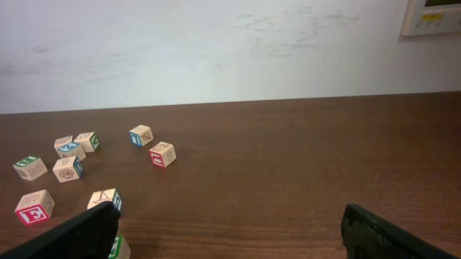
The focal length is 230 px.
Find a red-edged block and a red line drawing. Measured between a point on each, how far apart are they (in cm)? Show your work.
Red-edged block: pixel (36, 205), depth ~ 30.9 cm
Red line drawing: pixel (32, 171), depth ~ 40.3 cm
Difference in the image plane ~ 8.8 cm
Depth difference = 40.3 - 30.9 = 9.4 cm
Straight-line distance = sqrt(difference in the image plane**2 + depth difference**2) = sqrt(8.8**2 + 9.4**2) = 12.9 cm
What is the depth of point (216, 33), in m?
0.547
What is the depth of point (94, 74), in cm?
61.8
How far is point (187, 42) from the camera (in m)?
0.562
